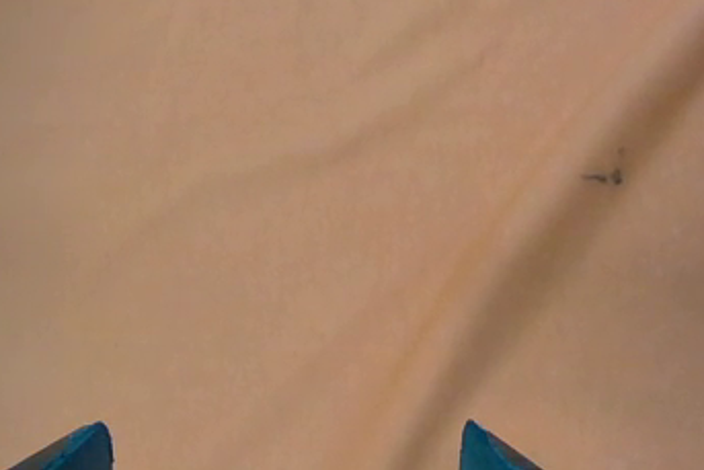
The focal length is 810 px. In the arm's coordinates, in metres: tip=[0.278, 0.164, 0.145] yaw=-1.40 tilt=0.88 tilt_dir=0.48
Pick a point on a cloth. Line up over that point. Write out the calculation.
Cloth: pixel (218, 157)
Going straight down, the gripper lands at: (433, 384)
Offset right in the image ≈ -0.079 m
Offset up in the image ≈ 0.081 m
Image right, in the arm's axes = (cos(yaw), sin(yaw)) = (cos(-1.40), sin(-1.40)) = (0.170, -0.985)
Image up, in the arm's axes = (-sin(yaw), cos(yaw)) = (0.985, 0.170)
Move = offset right × image right + offset up × image up = -0.079 × (0.170, -0.985) + 0.081 × (0.985, 0.170) = (0.066, 0.092) m
Target = tip + move = (0.278, 0.164) + (0.066, 0.092) = (0.344, 0.256) m
Distance to move = √(0.066² + 0.092²) = 0.113 m
Lined up before moving (within 0.02 m)? 0.113 ≥ 0.02, so no
